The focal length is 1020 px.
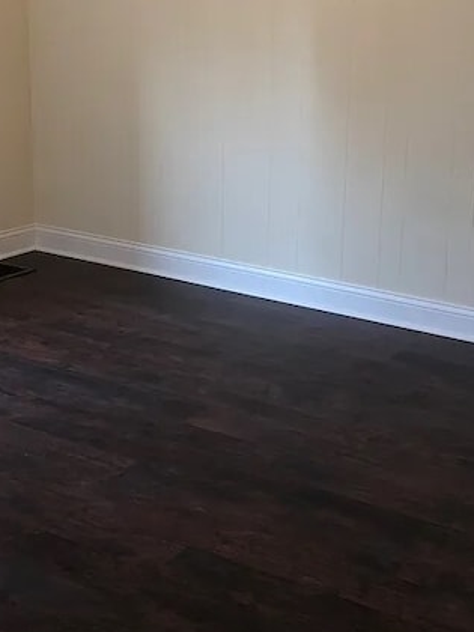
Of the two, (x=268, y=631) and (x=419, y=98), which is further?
(x=419, y=98)

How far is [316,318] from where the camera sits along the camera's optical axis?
14.2 feet

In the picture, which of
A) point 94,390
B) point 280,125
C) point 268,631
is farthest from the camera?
point 280,125

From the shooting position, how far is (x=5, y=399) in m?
3.50

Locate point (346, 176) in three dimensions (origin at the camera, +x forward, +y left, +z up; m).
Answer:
(4.21, -0.46, 0.58)

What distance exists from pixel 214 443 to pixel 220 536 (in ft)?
1.75

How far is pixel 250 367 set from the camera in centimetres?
378

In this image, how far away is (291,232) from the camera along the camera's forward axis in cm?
443

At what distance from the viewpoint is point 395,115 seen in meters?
4.01

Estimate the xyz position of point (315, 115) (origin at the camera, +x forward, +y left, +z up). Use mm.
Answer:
(4204, -326, 837)

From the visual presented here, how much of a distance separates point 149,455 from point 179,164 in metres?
1.93

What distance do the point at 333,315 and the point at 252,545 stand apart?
184 cm

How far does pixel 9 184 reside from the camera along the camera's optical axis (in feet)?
16.7

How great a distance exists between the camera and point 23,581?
2.50m

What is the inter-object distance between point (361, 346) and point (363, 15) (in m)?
1.31

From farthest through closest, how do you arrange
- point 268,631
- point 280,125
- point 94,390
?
point 280,125
point 94,390
point 268,631

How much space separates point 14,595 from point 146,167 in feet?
8.90

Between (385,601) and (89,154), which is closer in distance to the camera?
(385,601)

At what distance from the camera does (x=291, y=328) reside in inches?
165

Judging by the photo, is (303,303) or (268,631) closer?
(268,631)

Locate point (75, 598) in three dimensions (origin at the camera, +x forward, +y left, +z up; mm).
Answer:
(2432, 367, -643)

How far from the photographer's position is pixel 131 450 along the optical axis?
314cm

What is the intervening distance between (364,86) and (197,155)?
92cm
